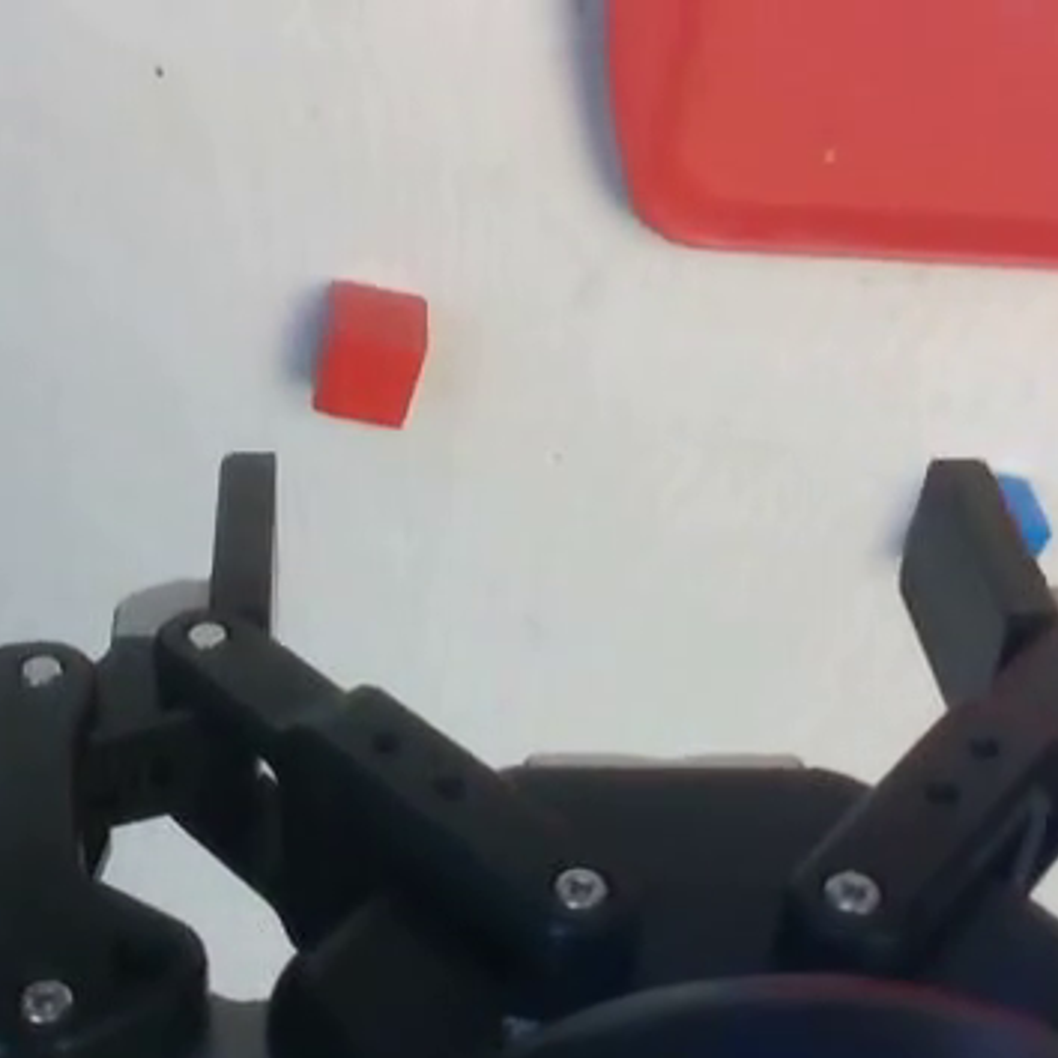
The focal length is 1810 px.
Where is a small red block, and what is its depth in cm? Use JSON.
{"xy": [369, 354], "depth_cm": 52.7}
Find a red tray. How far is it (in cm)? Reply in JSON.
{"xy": [957, 118], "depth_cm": 50.1}
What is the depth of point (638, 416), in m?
0.571
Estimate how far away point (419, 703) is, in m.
0.651
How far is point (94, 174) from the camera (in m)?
0.518
